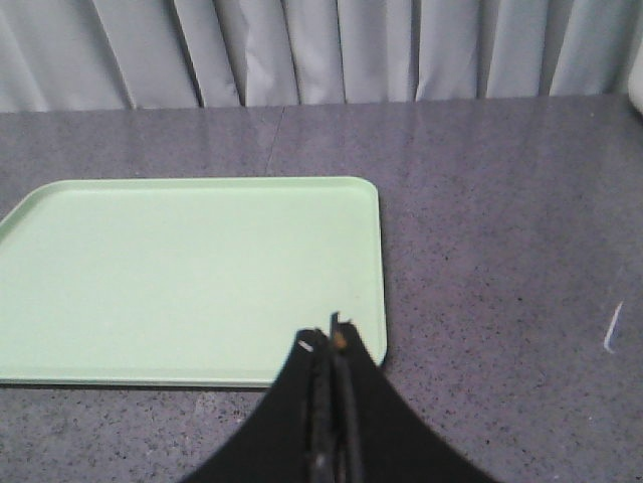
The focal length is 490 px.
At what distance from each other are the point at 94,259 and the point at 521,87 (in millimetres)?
600

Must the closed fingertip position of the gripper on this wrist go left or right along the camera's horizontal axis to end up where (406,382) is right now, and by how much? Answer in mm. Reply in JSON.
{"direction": "right", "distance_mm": 57}

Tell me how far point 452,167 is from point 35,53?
2.042 ft

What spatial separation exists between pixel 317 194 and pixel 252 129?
0.659 ft

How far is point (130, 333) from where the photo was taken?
1.256 ft

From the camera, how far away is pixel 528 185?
52.7 cm

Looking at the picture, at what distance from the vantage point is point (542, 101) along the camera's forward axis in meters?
0.70

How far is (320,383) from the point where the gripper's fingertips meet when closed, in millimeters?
29

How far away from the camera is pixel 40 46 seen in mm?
727

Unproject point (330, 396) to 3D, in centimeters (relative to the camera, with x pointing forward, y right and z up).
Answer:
(9.1, 0.2, -3.1)

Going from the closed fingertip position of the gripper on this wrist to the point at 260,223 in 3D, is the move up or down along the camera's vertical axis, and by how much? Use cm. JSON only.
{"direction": "up", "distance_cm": 3.8}

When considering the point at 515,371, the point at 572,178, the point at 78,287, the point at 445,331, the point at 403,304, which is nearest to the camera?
the point at 515,371

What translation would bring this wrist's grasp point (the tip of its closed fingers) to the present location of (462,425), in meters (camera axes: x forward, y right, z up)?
(0.196, 0.087, -0.090)

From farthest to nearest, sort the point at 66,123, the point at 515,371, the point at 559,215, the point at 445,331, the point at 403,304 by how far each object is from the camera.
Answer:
the point at 66,123, the point at 559,215, the point at 403,304, the point at 445,331, the point at 515,371

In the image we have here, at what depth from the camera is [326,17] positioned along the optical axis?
683 mm

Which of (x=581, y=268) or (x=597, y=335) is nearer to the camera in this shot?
(x=597, y=335)

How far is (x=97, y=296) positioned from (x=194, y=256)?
86 mm

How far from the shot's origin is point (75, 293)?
421 mm

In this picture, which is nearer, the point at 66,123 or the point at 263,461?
the point at 263,461

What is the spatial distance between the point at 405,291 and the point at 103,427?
24.0 centimetres

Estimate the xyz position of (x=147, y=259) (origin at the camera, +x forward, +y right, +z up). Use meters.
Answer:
(0.451, -0.155, -0.026)

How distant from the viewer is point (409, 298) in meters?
0.40

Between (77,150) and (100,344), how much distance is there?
363mm

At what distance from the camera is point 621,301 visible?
388 millimetres

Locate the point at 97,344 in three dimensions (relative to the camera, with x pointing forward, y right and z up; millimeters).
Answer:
(375, -166, -86)

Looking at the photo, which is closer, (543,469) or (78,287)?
(543,469)

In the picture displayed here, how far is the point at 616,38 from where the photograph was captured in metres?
0.67
